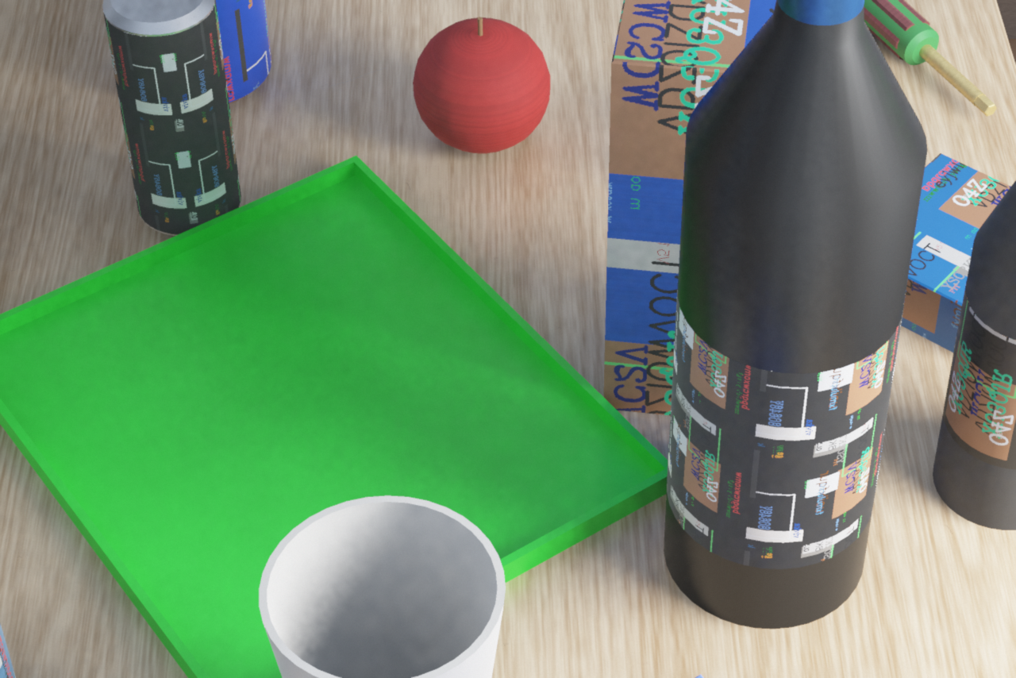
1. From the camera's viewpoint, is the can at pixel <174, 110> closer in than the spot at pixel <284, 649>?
nope
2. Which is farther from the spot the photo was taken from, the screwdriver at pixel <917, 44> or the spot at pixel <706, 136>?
The screwdriver at pixel <917, 44> is further.
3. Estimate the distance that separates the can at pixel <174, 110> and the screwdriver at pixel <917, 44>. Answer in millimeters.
Straight line: 409 mm.
